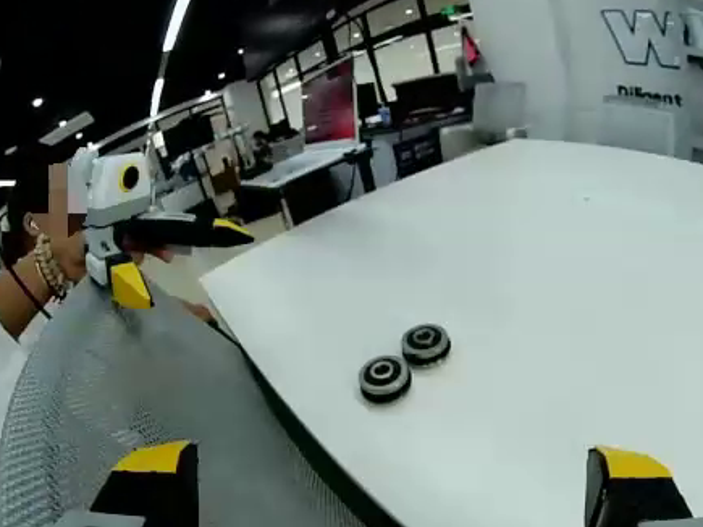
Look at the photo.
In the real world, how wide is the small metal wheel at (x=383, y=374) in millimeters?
42 millimetres, roughly.

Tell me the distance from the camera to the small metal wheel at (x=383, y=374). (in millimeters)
Roughly 273 millimetres.

